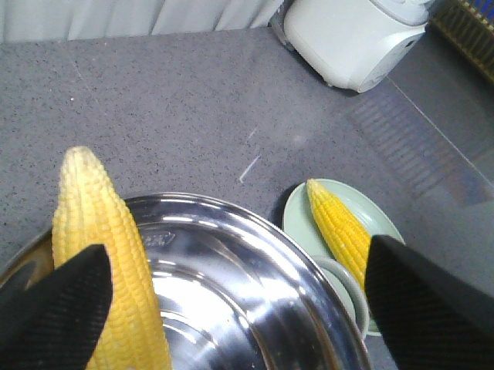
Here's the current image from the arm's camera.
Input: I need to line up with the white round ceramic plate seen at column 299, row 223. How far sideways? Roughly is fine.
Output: right: 3in
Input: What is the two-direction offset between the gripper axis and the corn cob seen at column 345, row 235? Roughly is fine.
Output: right: 5in, down: 6in
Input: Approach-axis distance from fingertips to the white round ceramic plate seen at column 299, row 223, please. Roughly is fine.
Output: around 13in
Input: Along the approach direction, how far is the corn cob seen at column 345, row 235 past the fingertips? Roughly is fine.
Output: around 11in
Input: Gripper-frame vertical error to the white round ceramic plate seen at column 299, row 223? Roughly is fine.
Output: down: 7in
